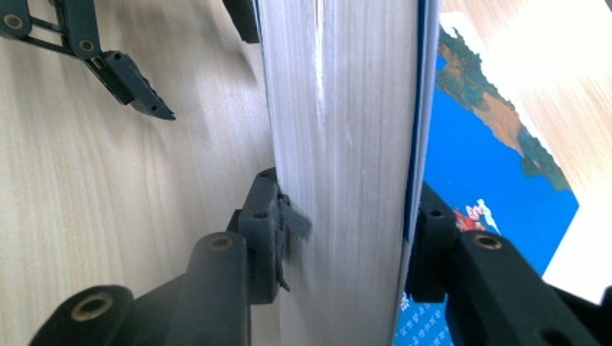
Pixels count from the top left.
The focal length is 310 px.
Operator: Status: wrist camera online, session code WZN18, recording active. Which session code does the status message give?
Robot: WZN18
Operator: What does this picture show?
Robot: It shows a close view of a thick book's page edges between black gripper fingers, with a mostly blue printed item lying on a light wood surface behind it.
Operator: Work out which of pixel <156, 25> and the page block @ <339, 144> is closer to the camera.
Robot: page block @ <339, 144>
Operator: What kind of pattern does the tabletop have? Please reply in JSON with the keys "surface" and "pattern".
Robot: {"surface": "tabletop", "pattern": "wood grain"}
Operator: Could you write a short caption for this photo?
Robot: A black gripper holds a thick book upright above a pale wooden table.
